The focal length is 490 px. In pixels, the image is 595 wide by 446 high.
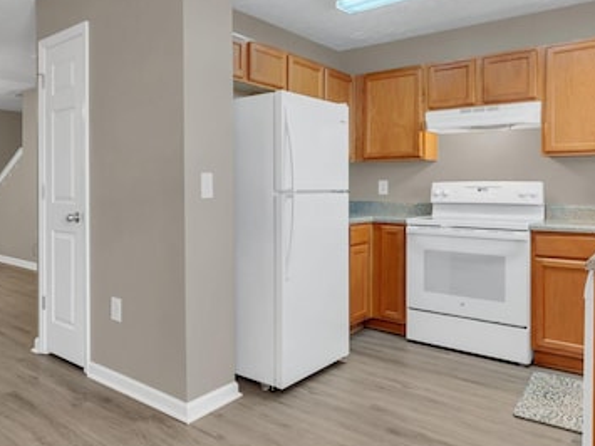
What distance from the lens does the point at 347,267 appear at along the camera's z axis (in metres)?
3.50

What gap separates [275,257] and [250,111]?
0.87m

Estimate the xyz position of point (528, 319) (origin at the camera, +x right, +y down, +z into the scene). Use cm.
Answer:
(145, 61, 357)

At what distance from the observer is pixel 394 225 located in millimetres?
4063

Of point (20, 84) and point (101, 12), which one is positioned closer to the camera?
point (101, 12)

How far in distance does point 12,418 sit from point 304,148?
2140 mm

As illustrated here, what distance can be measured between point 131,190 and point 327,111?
1.34 meters

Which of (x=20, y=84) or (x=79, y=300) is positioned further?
(x=20, y=84)

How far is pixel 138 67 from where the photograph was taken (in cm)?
250

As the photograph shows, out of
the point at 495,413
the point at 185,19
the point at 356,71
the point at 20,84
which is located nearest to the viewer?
the point at 185,19

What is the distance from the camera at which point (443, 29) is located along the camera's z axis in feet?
14.0

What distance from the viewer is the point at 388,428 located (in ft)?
8.46

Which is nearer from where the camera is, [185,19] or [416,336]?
[185,19]

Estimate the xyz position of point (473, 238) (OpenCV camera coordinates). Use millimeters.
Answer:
(1167, 94, 3673)

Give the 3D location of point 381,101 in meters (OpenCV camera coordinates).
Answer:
(0.71, -1.09, 4.47)

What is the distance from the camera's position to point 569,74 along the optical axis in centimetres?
379

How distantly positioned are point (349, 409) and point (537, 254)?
1705 millimetres

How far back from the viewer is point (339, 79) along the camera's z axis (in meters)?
4.42

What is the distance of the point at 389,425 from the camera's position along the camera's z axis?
103 inches

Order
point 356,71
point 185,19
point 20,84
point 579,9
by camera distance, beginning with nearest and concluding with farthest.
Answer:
point 185,19 < point 579,9 < point 356,71 < point 20,84

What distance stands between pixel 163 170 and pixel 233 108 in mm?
655

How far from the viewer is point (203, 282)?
8.25ft

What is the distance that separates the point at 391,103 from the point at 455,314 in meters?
1.83
